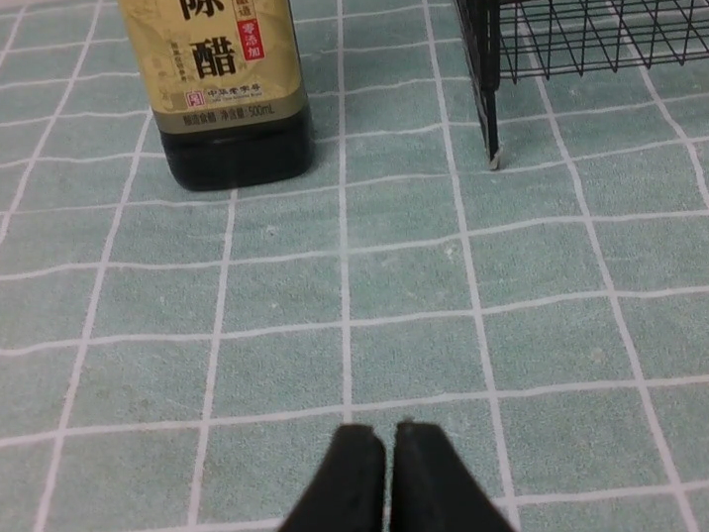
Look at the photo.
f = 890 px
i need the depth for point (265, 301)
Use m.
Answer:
Approx. 0.330 m
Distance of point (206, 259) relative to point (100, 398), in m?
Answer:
Approx. 0.073 m
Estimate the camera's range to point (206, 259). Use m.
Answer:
Approx. 0.352 m
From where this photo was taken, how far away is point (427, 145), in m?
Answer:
Approx. 0.391 m
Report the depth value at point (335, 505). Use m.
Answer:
Approx. 0.091 m
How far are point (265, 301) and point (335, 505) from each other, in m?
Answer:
Approx. 0.241 m
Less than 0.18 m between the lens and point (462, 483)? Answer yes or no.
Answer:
Yes
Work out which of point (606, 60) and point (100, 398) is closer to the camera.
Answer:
Point (100, 398)
